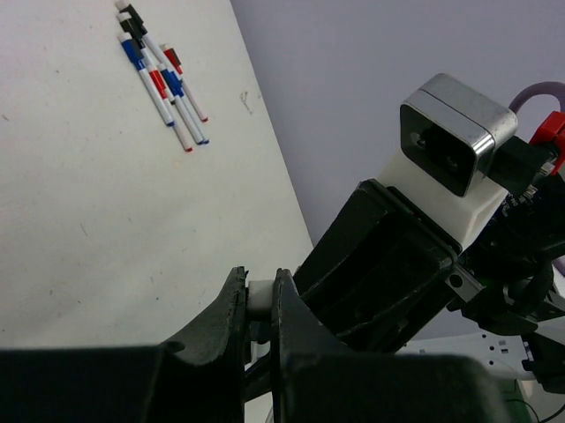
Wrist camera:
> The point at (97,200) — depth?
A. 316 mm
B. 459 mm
A
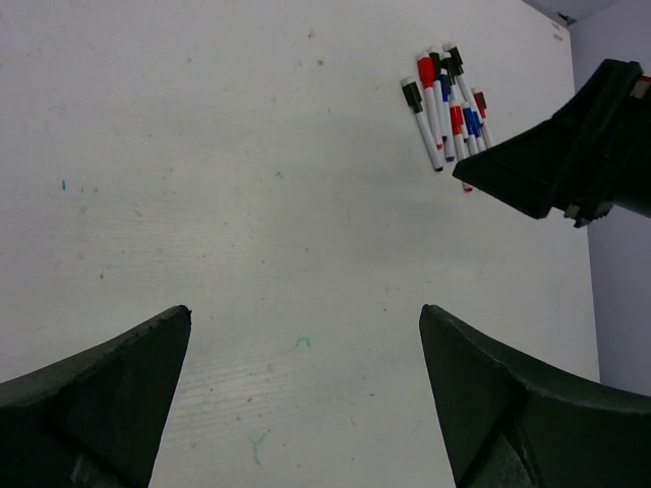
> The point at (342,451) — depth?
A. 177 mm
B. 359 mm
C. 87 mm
B
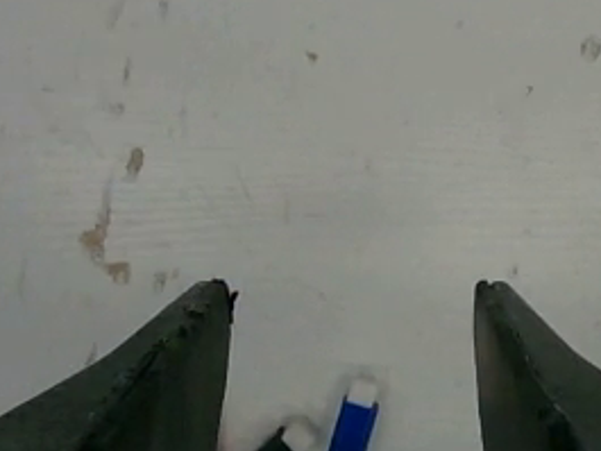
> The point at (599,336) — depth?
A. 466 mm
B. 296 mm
B
